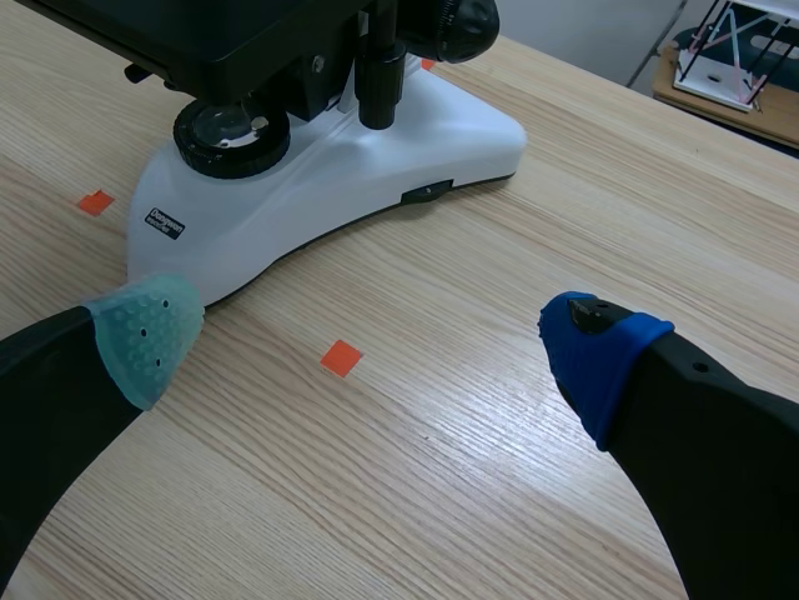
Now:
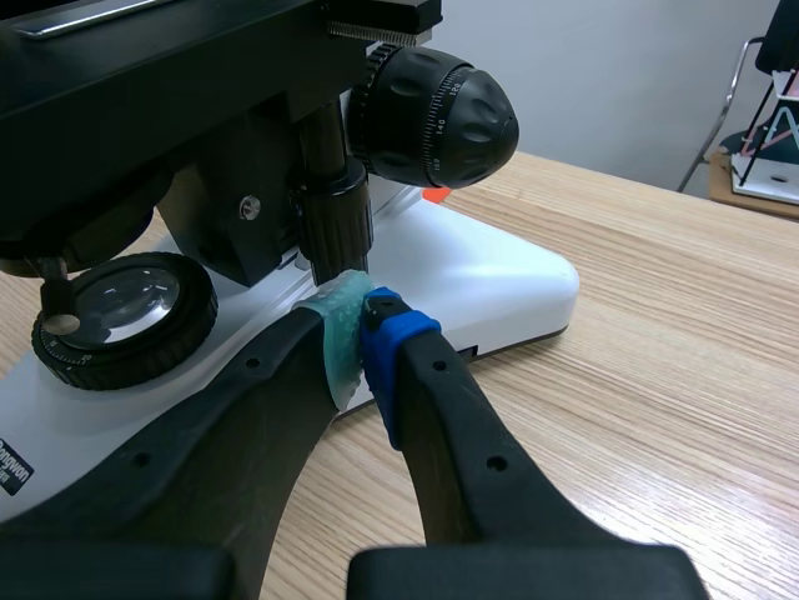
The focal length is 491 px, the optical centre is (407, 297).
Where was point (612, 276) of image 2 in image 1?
[551, 142]
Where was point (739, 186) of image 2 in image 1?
[679, 82]
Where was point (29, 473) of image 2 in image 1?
[182, 227]
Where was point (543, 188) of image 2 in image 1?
[509, 67]
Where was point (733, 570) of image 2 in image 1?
hidden
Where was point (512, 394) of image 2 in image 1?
[472, 215]
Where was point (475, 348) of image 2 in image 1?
[451, 181]
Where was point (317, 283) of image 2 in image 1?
[362, 120]
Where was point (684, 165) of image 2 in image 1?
[639, 57]
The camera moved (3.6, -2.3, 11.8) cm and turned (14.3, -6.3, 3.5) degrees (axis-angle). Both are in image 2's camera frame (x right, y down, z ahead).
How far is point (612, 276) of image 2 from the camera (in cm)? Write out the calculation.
Same point in image 1: (551, 142)
Lens distortion: small
Without the rotation = (551, 142) rotated by (-14.3, 6.3, -3.5) degrees = (597, 256)
Disparity in y = 256 − 276 = -20 px
Pixels from centre = 256 − 297 = -41 px
Depth = (focal length × move down − pixels from centre × move ahead) / disparity = (491 × (-2.3) − (-41) × 11.8) / (-20) = (-1129.3 − (-483.8)) / (-20) = -645.5 / (-20) = 32.3 cm
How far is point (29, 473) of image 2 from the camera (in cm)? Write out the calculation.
Same point in image 1: (182, 227)
Lens distortion: small
Without the rotation = (182, 227) rotated by (-14.3, 6.3, -3.5) degrees = (245, 362)
Disparity in x = 245 − 29 = 216 px
Pixels from centre = 245 − 407 = -162 px
Depth = (focal length × move right − pixels from centre × move ahead) / disparity = (491 × 3.6 − (-162) × 11.8) / 216 = (1767.6 − (-1911.6)) / 216 = 3679.2 / 216 = 17.0 cm
